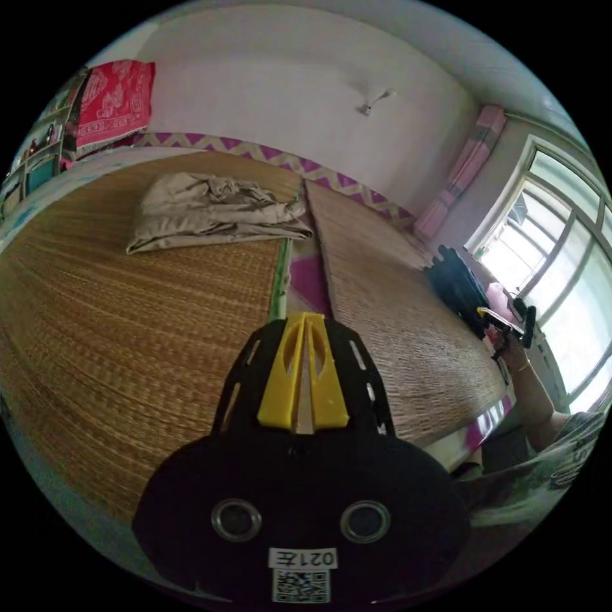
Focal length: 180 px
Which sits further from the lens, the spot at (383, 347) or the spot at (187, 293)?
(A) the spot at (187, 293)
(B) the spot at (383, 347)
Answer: (B) the spot at (383, 347)
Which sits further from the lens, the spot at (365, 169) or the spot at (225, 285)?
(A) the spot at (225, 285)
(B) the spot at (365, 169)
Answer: (B) the spot at (365, 169)
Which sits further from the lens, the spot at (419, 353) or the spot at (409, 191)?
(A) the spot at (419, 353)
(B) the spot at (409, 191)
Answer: (B) the spot at (409, 191)
